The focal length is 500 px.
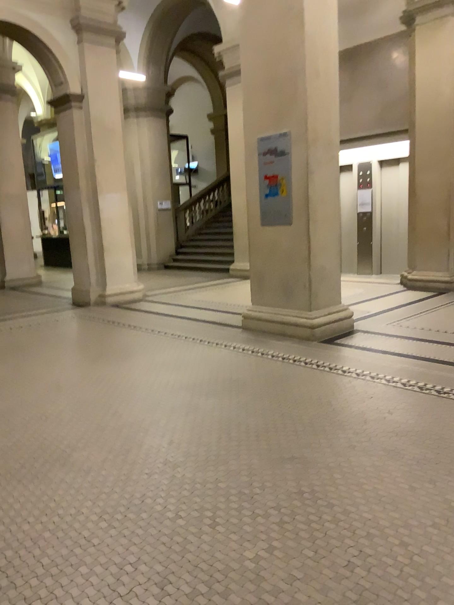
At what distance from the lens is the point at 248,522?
206 cm

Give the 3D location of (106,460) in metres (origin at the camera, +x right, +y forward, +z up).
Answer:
(-0.63, 2.64, -0.87)

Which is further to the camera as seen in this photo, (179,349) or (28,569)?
(179,349)

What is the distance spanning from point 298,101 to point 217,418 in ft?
10.9

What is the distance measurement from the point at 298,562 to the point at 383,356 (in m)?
2.70

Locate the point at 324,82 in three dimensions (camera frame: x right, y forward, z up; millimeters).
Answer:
(940, 4828, 2045)

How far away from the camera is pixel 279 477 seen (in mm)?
2404

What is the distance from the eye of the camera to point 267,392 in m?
3.55

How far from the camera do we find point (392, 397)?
3346 mm

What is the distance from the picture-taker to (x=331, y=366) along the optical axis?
408 centimetres

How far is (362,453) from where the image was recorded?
2.60m

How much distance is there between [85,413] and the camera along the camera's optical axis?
330 cm

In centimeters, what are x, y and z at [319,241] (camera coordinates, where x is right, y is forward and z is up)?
(90, 488, 53)

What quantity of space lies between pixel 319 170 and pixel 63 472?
3.58 m

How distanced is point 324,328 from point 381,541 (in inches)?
122

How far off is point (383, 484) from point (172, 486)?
97cm

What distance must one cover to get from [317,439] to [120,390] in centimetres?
159

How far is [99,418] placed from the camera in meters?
3.21

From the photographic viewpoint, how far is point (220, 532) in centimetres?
201
